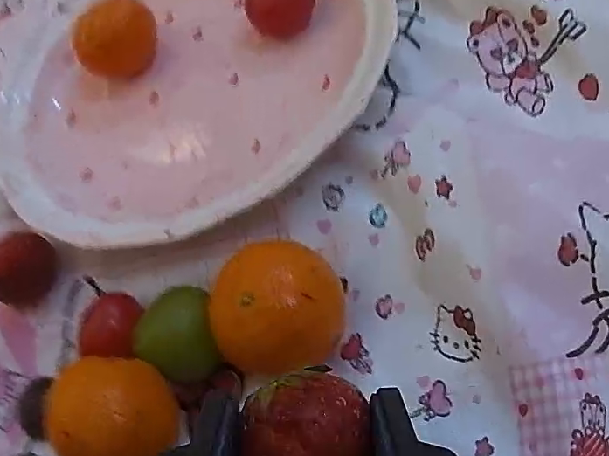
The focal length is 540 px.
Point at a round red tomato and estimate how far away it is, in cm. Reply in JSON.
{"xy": [279, 1], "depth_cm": 21.7}
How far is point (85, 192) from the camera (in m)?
0.23
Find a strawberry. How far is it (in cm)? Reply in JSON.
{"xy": [307, 446], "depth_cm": 10.4}
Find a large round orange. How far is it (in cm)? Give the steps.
Location: (273, 300)
Edges: (209, 307), (344, 307)
Span in the image = 344 − 209 = 135 px
Real span ≈ 4.2 cm
Distance = focal length × real span / span in the image = 540 × 4.2 / 135 = 16.8 cm
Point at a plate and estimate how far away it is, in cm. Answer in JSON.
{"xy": [162, 155], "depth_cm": 22.9}
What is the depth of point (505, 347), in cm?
14.8
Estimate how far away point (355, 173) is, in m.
0.19
